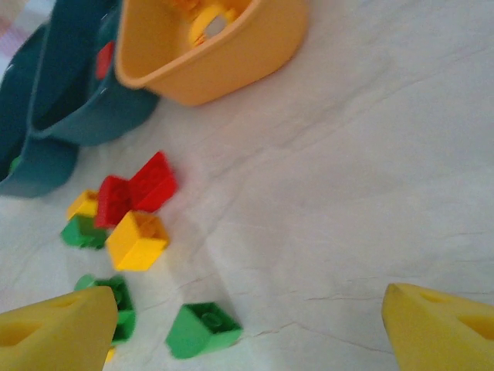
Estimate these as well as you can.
Going by the picture alone, is the green lego at [202, 328] up or down from the yellow lego at [137, 239]? One word.
down
Would the yellow lego at [137, 239] need to move right or left in this photo to end up aligned with the gripper?
right
is the robot's hand on the left or right of the green lego at [202, 328] in this shot?
right
Would going 0.07 m forward leave the gripper's fingertips short of the yellow lego at [137, 239]? True or false?
true
